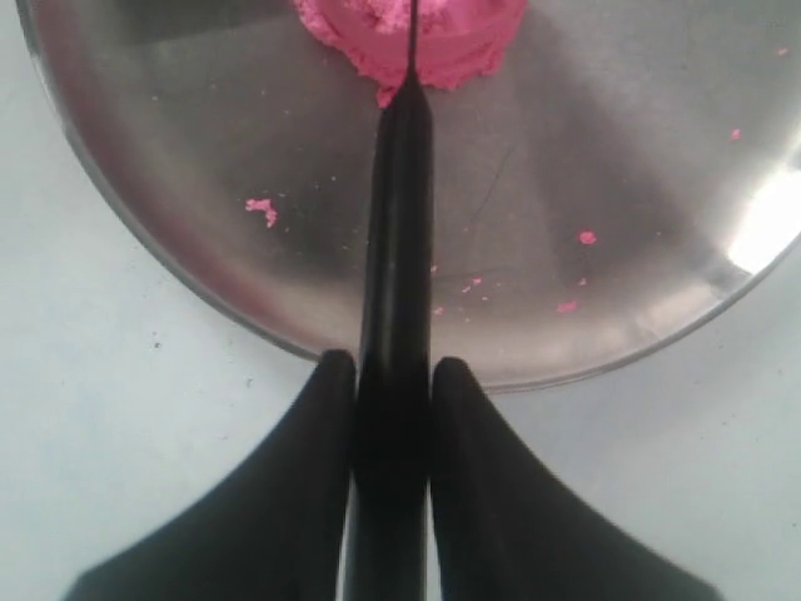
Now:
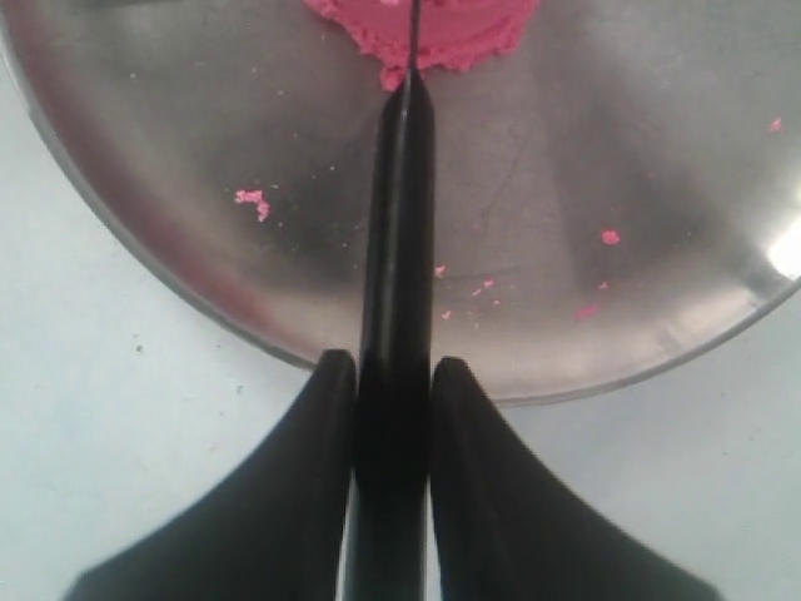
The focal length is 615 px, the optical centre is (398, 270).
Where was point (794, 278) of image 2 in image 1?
[754, 273]
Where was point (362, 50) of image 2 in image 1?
[360, 73]
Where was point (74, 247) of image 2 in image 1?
[99, 251]
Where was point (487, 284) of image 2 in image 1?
[476, 282]
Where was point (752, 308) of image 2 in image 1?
[718, 300]
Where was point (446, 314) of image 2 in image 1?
[438, 310]
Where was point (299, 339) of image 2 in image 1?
[305, 333]
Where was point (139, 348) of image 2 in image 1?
[157, 345]
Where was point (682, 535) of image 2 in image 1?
[662, 517]
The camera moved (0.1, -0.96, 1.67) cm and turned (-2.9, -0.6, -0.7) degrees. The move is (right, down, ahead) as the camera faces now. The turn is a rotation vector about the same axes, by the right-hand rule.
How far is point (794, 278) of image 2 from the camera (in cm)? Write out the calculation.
Same point in image 1: (754, 273)
Lens distortion: small
Without the rotation = (754, 273) rotated by (2.9, 0.6, 0.7) degrees = (763, 246)
Shift in y = 246 - 278 = -32 px
Pixels from centre = 246 - 270 = -24 px
Depth = (focal length · move down - pixels from centre · move ahead) / shift = (615 · (-0.96) - (-24) · 1.67) / (-32) = (-590.4 - (-40.08)) / (-32) = -550.32 / (-32) = 17.2 cm
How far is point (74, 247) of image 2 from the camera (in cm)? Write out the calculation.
Same point in image 1: (99, 251)
Lens distortion: small
Without the rotation = (99, 251) rotated by (2.9, 0.6, 0.7) degrees = (106, 216)
Shift in x = 106 - 74 = 32 px
Pixels from centre = 106 - 398 = -292 px
Depth = (focal length · move right - pixels from centre · move ahead) / shift = (615 · 0.1 - (-292) · 1.67) / 32 = (61.5 - (-487.64)) / 32 = 549.14 / 32 = 17.2 cm
